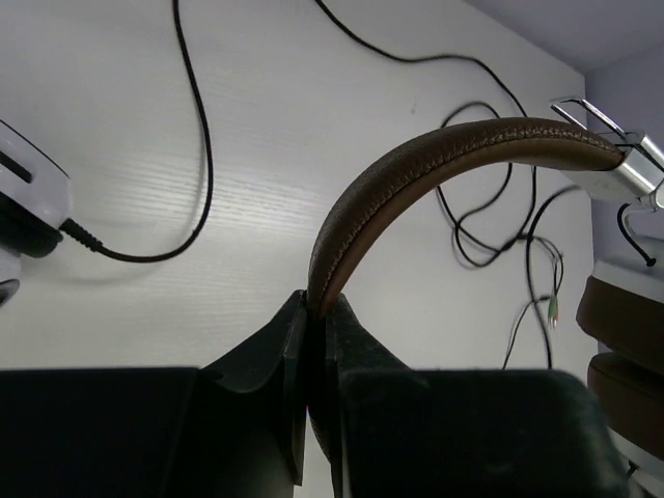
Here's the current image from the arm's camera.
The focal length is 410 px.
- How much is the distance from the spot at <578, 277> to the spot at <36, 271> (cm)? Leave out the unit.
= 74.9
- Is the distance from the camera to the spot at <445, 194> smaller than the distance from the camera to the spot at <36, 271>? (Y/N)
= N
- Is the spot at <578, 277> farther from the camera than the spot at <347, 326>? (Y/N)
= Y
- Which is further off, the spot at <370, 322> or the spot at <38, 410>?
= spot at <370, 322>
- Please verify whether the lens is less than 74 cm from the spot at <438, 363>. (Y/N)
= Y
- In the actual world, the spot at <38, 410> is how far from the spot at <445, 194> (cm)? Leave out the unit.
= 51.8
